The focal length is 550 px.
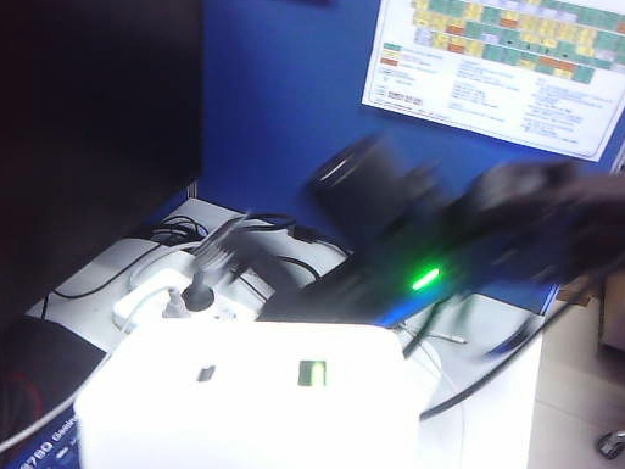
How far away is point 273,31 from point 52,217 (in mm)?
417

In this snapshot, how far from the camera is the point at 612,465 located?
58.73 inches

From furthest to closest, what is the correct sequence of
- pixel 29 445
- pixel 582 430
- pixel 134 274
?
1. pixel 582 430
2. pixel 134 274
3. pixel 29 445

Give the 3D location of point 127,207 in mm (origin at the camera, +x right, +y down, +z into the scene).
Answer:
(-171, -25, 513)

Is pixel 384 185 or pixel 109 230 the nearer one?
pixel 384 185

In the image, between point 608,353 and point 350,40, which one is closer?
point 350,40

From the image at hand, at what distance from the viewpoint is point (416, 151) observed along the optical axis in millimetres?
732

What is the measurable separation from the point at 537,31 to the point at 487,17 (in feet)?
0.183

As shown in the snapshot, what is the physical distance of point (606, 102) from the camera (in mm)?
622

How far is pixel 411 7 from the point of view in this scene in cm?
64.8

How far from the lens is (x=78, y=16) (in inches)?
14.81

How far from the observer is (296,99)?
758 mm

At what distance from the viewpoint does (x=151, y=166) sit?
1.719 feet

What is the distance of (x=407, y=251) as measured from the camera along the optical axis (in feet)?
1.087

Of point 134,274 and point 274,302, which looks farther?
point 134,274

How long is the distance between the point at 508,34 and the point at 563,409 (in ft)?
4.443

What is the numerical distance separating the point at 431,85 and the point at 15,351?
0.551 m

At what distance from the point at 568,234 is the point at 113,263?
1.860 ft

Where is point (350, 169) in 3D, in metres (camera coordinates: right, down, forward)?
(0.021, -0.037, 0.313)

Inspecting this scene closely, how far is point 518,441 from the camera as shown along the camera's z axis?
61.4 cm

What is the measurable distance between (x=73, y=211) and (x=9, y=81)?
126mm

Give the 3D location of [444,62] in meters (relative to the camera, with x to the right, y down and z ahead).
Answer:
(0.157, -0.204, 0.664)

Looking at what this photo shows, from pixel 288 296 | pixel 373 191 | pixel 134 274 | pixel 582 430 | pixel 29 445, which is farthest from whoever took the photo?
pixel 582 430
